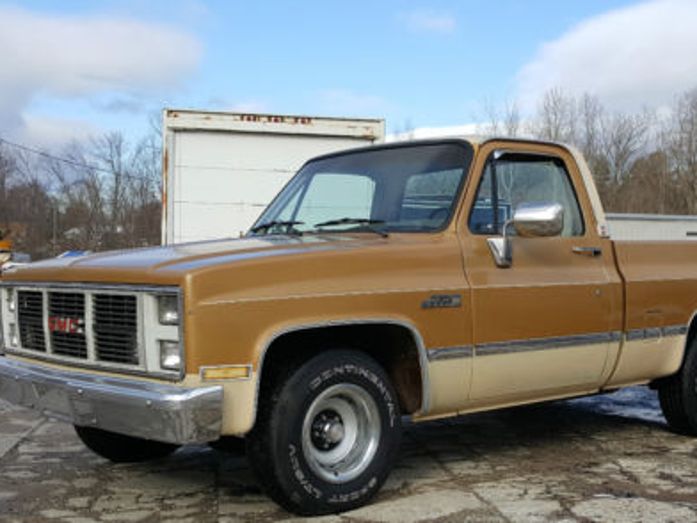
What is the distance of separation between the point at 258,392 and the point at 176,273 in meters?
0.65

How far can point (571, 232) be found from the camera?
5299 millimetres

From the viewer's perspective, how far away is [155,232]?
44.0 meters

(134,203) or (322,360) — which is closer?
(322,360)

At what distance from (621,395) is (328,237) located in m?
4.55

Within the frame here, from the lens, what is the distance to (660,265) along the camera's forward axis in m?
5.65

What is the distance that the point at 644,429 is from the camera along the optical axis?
646 centimetres

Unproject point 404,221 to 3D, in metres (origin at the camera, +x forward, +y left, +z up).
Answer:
(4.80, -0.31, 0.22)

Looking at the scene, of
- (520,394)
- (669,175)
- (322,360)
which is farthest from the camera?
(669,175)

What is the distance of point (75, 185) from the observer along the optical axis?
56194mm

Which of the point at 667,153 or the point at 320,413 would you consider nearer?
the point at 320,413

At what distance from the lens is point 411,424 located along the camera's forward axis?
6741 mm

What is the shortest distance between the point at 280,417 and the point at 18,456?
259 cm

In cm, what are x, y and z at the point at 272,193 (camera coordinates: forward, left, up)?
(981, 83, 76)

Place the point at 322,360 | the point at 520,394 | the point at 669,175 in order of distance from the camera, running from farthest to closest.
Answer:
the point at 669,175 > the point at 520,394 > the point at 322,360

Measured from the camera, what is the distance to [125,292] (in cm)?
396

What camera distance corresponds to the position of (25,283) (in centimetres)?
465

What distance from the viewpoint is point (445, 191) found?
482 cm

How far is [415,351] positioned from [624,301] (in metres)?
1.64

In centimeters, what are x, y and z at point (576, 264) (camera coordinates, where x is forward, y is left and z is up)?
(516, -135, -2)

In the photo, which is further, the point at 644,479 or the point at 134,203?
the point at 134,203

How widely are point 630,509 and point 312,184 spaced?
2652 mm

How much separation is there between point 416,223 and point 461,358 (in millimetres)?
776
